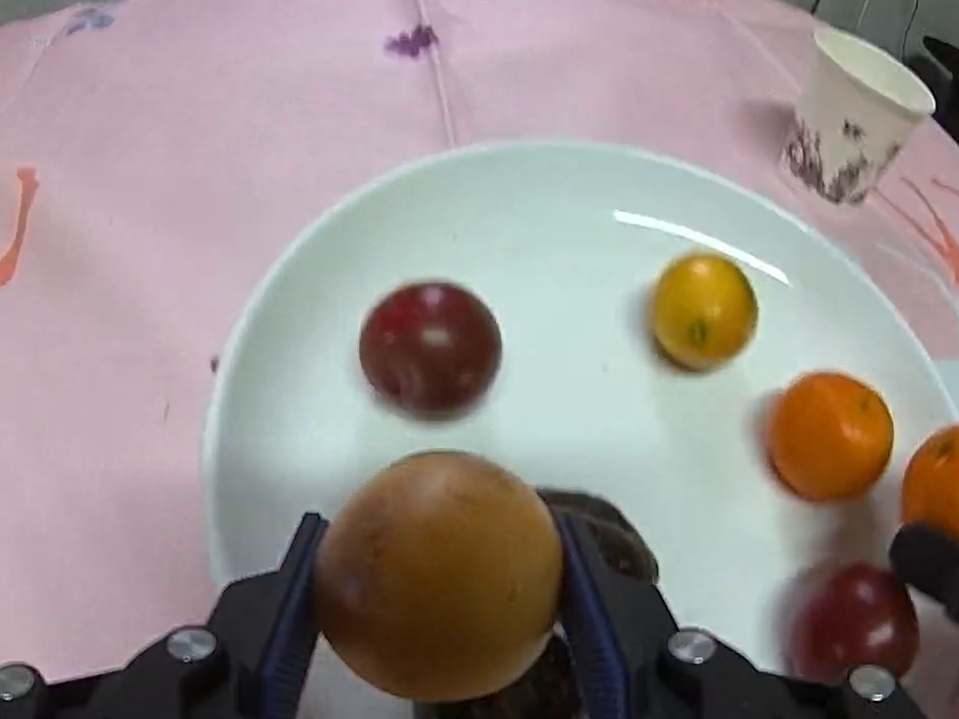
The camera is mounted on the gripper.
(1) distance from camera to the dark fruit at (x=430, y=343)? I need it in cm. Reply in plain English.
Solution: The distance from the camera to the dark fruit at (x=430, y=343) is 16.7 centimeters.
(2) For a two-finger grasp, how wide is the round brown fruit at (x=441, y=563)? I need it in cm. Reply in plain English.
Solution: The estimated width of the round brown fruit at (x=441, y=563) is 4.0 centimeters.
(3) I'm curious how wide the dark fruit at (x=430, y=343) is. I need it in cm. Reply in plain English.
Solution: The width across the dark fruit at (x=430, y=343) works out to 3.9 centimeters.
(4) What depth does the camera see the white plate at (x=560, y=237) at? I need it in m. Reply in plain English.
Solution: The white plate at (x=560, y=237) is at a depth of 0.231 meters.
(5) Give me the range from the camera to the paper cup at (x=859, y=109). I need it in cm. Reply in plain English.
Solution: The estimated depth of the paper cup at (x=859, y=109) from the camera is 22.6 centimeters.
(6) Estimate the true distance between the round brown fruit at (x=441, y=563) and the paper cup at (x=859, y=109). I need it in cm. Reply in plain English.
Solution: Taking depth into account, the round brown fruit at (x=441, y=563) and the paper cup at (x=859, y=109) are 28.3 centimeters apart.
